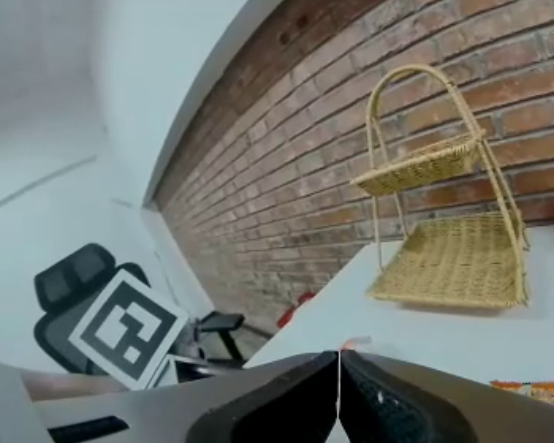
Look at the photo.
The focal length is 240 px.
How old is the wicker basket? The photo can't show how old the basket is.
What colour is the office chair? Black
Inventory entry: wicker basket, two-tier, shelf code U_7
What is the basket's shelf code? U_7
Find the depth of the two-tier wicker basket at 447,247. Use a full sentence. The two-tier wicker basket at 447,247 is at a depth of 37.9 centimetres.
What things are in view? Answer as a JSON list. ["two-tier wicker basket", "brick wall", "office chair", "black-and-white square marker", "white table", "gripper"]
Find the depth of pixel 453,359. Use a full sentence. In camera coordinates, pixel 453,359 has a depth of 19.9 centimetres.
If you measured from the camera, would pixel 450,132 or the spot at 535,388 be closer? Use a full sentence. Weighing pixel 450,132 against the spot at 535,388 for camera distance, the nearer is the spot at 535,388.
